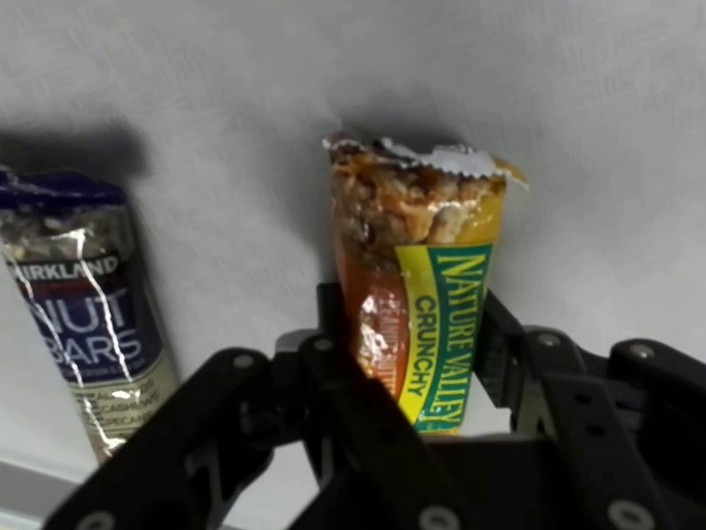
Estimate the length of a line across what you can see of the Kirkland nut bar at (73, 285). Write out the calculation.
Physical size ~ 3.5 cm
Edges: (29, 308), (134, 254)
Apparent size = sqrt((134 - 29)**2 + (308 - 254)**2) = 118 px
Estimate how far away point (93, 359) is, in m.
0.17
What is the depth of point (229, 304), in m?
0.18
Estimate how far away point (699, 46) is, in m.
0.13
